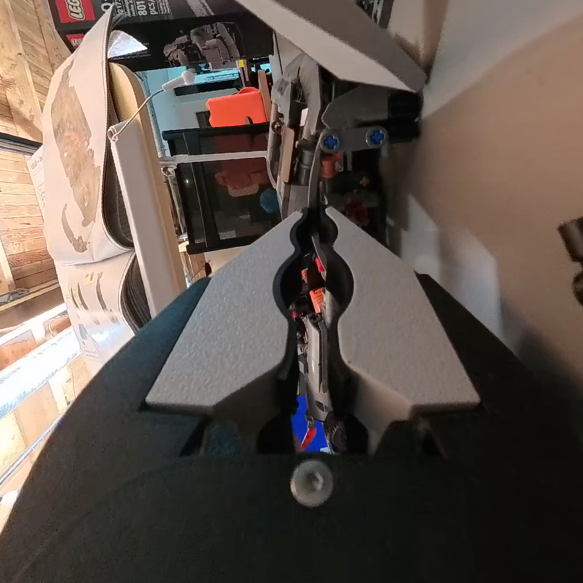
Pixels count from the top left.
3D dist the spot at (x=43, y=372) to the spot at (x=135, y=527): 334.4 cm
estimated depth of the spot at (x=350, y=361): 7.3 cm
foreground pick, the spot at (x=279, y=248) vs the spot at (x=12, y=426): the spot at (x=279, y=248)
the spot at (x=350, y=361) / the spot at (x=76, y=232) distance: 42.4 cm
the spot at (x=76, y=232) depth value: 40.2 cm
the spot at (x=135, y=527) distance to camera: 5.2 cm
